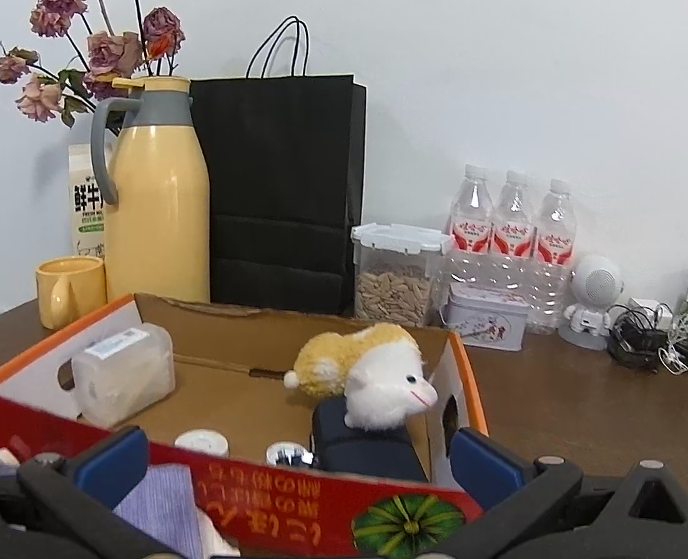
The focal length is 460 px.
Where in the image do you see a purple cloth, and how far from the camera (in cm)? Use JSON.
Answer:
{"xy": [170, 507], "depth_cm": 18.9}

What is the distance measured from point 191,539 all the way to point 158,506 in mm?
23

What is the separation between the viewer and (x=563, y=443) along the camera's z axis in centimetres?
36.9

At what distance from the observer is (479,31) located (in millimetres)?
602

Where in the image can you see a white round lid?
(202, 442)

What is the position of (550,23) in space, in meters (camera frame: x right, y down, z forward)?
(0.316, -0.389, 0.573)

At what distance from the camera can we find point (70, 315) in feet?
1.551

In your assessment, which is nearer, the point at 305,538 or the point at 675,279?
the point at 305,538

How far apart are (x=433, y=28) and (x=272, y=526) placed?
667 millimetres

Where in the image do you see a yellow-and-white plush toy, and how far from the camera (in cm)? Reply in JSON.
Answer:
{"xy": [369, 370], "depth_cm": 30.7}

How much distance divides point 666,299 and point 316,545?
69.0cm

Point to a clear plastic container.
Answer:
[126, 373]

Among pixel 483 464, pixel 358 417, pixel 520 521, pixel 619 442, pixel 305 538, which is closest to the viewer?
pixel 520 521

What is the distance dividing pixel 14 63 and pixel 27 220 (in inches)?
15.86

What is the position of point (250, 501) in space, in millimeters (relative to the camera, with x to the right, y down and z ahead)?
(-48, 117, 221)

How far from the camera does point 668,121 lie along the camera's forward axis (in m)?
0.564

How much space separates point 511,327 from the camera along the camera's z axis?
56.7 centimetres

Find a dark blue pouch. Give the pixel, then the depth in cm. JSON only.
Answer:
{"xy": [366, 448], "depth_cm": 29.7}

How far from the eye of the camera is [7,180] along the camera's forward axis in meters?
0.835

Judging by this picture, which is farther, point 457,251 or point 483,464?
point 457,251

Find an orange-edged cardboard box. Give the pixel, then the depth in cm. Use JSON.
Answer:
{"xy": [301, 501], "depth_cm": 21.6}

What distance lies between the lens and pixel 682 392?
1.578 ft

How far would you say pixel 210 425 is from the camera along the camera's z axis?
0.355 metres
